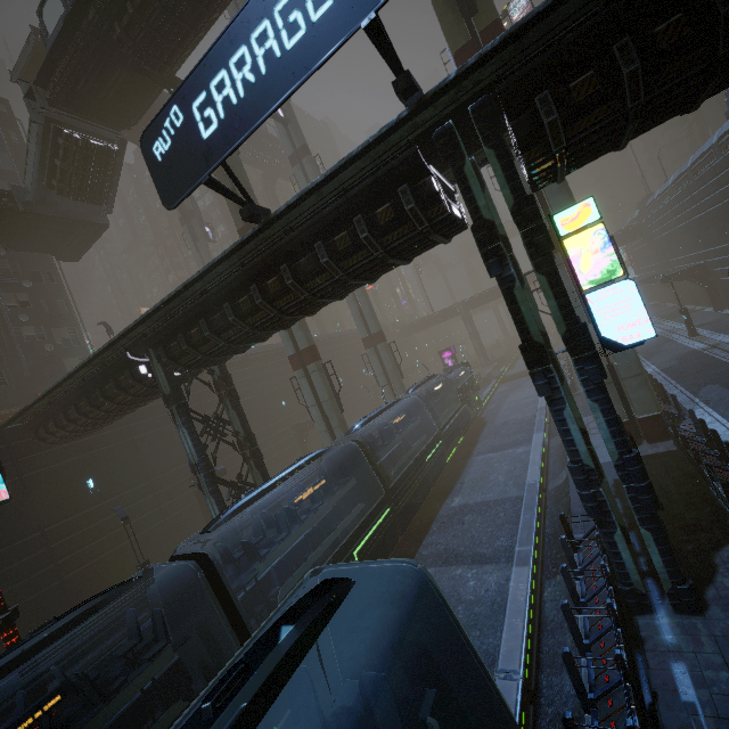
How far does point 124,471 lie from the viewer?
24.2 m

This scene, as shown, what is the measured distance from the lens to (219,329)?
12.8 metres

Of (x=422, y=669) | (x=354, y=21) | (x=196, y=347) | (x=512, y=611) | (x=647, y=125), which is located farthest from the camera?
(x=196, y=347)

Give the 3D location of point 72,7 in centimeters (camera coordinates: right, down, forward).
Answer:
(-1483, -1812, 1850)

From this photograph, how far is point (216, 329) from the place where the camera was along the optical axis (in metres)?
12.7

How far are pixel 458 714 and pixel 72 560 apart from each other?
79.0ft

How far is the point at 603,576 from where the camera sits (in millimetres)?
8477

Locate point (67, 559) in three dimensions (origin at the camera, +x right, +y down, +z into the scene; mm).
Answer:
(-16459, 10836, 20219)

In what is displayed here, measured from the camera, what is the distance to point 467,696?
4988 mm

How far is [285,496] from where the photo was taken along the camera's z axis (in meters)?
31.1

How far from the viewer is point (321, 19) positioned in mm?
6430

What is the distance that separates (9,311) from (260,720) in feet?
130

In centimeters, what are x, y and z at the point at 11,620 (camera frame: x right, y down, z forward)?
(-945, 685, 977)

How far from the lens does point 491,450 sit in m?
25.6

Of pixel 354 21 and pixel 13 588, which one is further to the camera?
pixel 13 588

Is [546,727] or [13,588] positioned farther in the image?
[13,588]

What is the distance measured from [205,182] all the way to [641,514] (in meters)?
12.2

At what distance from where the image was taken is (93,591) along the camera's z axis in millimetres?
20844

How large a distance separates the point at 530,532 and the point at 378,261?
1125 centimetres

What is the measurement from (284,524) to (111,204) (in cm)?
3017

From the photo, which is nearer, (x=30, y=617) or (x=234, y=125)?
(x=234, y=125)

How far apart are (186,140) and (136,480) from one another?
928 inches

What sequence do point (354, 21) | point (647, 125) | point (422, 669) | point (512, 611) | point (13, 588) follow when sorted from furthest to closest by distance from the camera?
point (13, 588) → point (512, 611) → point (647, 125) → point (354, 21) → point (422, 669)
